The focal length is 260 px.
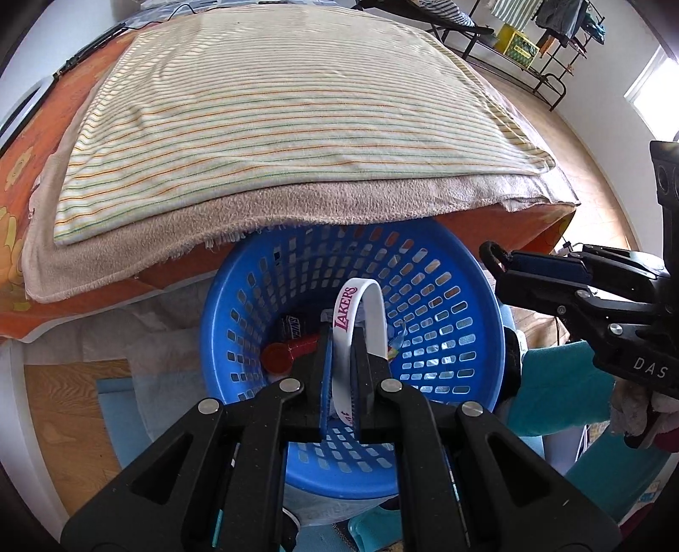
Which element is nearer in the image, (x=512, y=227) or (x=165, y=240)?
(x=165, y=240)

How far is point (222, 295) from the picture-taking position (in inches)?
6.83

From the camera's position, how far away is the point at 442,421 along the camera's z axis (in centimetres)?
6.5

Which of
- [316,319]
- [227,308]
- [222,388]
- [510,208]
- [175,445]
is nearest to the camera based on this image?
[175,445]

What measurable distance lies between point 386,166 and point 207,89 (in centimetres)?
16.5

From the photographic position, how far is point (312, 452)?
0.191 m

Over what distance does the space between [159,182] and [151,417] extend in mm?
412

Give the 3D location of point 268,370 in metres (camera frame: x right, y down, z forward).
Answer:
(-0.100, 0.142, 0.336)

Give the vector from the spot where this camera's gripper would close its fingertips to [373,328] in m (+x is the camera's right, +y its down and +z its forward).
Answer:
(0.019, -0.001, 0.014)

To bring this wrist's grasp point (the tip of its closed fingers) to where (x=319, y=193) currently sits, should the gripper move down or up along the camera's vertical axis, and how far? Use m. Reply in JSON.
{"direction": "up", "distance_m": 0.078}

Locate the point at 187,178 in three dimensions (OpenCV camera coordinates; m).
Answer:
(-0.090, -0.052, 0.129)

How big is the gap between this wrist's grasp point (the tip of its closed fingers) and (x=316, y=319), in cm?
26.3

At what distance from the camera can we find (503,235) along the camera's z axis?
1.067ft

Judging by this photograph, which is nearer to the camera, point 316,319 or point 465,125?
point 465,125

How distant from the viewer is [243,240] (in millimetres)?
188

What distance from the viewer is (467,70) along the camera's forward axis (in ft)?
1.132

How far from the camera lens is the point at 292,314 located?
38.5 cm

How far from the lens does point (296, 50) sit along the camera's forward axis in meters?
0.218

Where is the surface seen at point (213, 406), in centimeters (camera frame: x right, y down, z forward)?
(-3.8, 4.1, 6.4)

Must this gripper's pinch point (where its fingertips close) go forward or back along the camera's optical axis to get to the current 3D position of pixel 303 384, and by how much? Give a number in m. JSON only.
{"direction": "back", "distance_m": 0.053}

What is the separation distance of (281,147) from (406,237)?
158 mm

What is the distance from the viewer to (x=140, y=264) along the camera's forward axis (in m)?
0.115

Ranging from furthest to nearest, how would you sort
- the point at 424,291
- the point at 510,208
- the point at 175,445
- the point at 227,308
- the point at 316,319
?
the point at 316,319
the point at 424,291
the point at 510,208
the point at 227,308
the point at 175,445

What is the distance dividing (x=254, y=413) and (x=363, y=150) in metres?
0.167

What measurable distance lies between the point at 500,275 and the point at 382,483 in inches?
6.43

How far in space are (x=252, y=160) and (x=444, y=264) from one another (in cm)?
20.2

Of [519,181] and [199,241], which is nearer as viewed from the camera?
[199,241]
